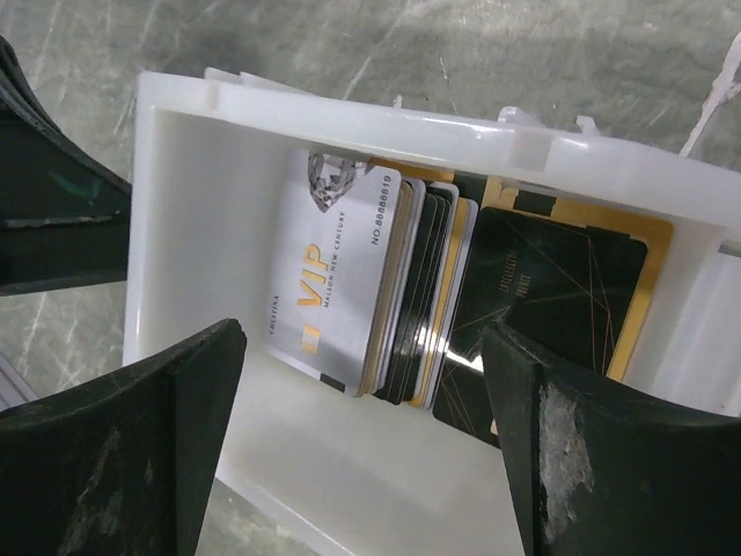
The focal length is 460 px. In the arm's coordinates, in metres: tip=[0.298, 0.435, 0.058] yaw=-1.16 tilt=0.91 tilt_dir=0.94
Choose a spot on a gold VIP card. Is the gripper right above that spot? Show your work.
Gold VIP card: at (338, 202)
Going straight down, the gripper lands at: (412, 311)
Gap right in the picture ~ -0.025 m
Gap up in the picture ~ 0.041 m
Picture right, in the arm's axes = (cos(yaw), sin(yaw)) = (cos(-1.16), sin(-1.16)) = (0.399, -0.917)
Picture up, in the arm's axes = (-sin(yaw), cos(yaw)) = (0.917, 0.399)
Move = gap right * picture right + gap up * picture up = -0.025 * (0.399, -0.917) + 0.041 * (0.917, 0.399) = (0.028, 0.039) m
Target = tip + move = (0.298, 0.435) + (0.028, 0.039) = (0.326, 0.474) m
Length of the move = sqrt(0.028**2 + 0.039**2) = 0.048 m
Lined up (within 0.02 m)? 0.048 >= 0.02, so no
